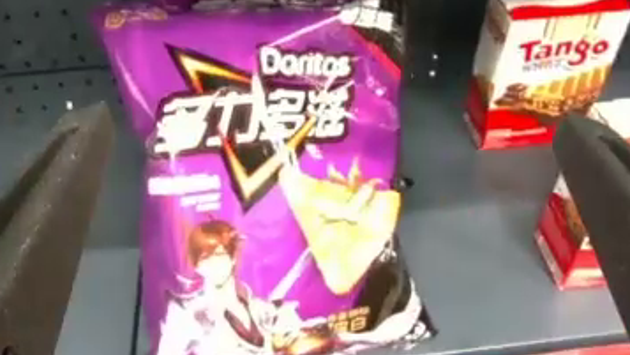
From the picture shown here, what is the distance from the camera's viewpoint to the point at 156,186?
1.097 feet

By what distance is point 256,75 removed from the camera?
331 mm

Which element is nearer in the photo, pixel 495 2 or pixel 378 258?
pixel 378 258

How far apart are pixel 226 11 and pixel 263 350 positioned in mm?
207

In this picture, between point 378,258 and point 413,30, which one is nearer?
point 378,258

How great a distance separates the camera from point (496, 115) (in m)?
0.498

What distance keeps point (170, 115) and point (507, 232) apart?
283 mm

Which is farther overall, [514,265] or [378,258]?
[514,265]

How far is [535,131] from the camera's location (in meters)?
0.517

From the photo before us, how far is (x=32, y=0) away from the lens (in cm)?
47.9

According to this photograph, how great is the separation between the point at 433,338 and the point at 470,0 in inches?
12.05

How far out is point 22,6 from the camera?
1.581 feet

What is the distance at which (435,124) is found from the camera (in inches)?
21.86

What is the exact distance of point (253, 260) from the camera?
0.338 m

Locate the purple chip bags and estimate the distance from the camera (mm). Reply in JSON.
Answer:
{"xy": [262, 179], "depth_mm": 334}

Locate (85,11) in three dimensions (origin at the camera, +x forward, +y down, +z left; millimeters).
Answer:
(492, -146, 201)

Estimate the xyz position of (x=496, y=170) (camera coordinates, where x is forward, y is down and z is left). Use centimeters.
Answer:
(51.2, -0.7, -15.9)

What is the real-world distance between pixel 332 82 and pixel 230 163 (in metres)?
0.082
